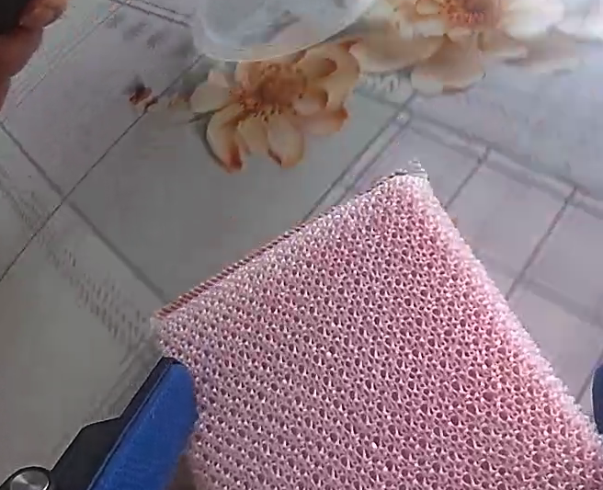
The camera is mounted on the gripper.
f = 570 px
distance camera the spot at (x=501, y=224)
144 millimeters.
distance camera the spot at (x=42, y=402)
164 millimeters.
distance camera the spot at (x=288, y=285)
113 millimeters.
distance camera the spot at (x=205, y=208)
182 millimeters.
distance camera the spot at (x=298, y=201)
171 millimeters.
